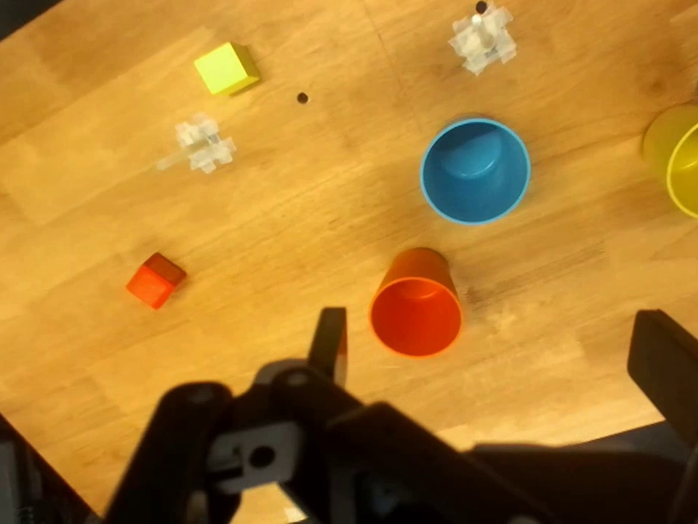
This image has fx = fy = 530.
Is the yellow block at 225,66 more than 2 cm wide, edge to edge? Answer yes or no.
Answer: Yes.
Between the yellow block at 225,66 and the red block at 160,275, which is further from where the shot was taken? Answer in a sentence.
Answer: Between the red block at 160,275 and the yellow block at 225,66, the more distant from the lens is the red block.
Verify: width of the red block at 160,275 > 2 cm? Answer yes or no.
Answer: Yes.
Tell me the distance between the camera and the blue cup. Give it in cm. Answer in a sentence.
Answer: The range from the camera to the blue cup is 45.5 cm.
